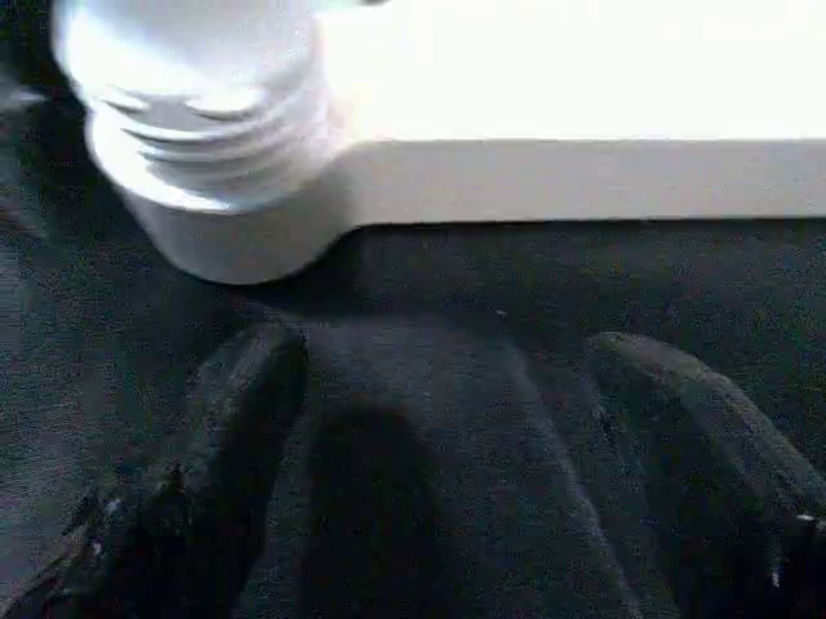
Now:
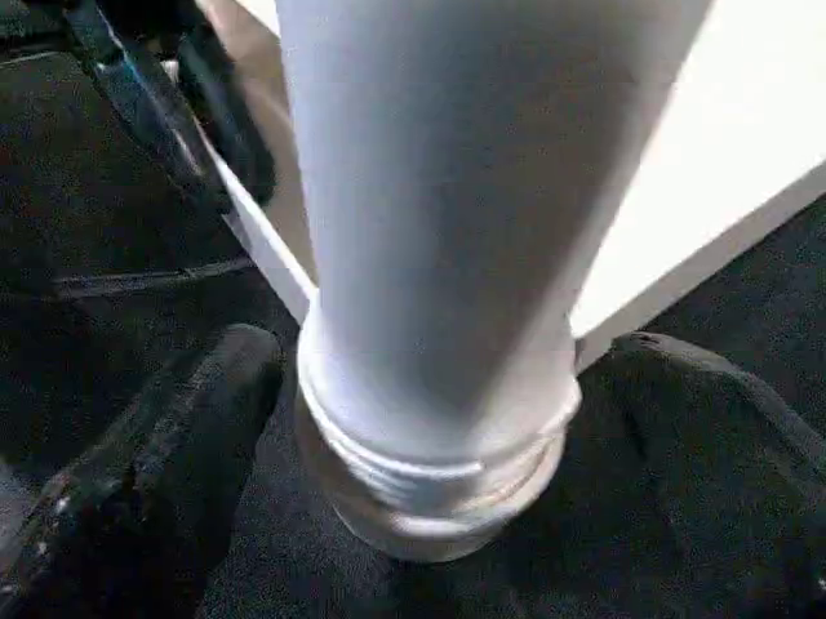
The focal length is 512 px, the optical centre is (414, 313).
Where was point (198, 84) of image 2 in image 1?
out of view
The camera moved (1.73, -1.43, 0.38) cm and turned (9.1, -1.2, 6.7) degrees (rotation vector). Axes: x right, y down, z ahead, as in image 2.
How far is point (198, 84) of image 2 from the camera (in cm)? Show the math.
Same point in image 1: out of view, so can't triangulate
Depth by eye ~ 17.8 cm
